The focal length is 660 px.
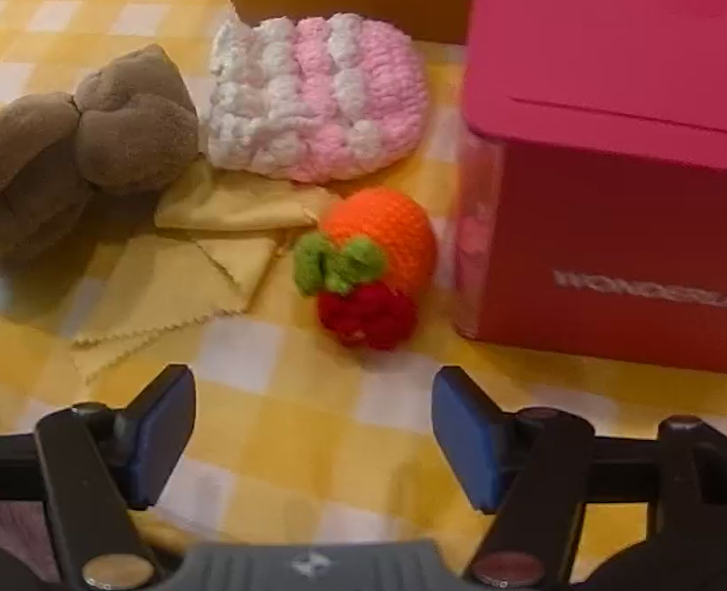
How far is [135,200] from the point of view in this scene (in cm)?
27.4

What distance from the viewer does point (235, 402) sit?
0.806 ft

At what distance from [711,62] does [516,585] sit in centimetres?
12.8

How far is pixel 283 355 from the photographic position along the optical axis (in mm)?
249

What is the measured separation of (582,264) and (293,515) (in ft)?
0.431

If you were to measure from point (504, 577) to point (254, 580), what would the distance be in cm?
2.5

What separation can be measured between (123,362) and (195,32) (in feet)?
0.649

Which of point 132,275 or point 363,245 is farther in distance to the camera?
point 132,275

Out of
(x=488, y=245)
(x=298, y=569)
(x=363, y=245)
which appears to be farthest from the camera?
(x=363, y=245)

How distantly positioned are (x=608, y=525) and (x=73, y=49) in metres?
0.374

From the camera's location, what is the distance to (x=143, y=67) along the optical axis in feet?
0.788

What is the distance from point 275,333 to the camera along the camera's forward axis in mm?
253

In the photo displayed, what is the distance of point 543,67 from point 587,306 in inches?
3.19

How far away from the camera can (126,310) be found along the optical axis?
261mm

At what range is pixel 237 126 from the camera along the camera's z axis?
247 millimetres

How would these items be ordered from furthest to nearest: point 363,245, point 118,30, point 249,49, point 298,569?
point 118,30 → point 249,49 → point 363,245 → point 298,569

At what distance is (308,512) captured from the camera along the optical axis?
227 millimetres

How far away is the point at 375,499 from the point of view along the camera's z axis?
0.743 ft

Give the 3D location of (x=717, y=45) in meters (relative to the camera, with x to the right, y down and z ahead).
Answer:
(0.086, -0.057, 0.136)

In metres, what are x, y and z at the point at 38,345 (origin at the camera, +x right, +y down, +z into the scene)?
(-0.141, 0.024, 0.268)

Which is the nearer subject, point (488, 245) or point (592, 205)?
point (592, 205)

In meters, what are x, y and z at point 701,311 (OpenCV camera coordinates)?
(0.101, 0.007, 0.182)

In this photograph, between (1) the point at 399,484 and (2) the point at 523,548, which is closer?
(2) the point at 523,548
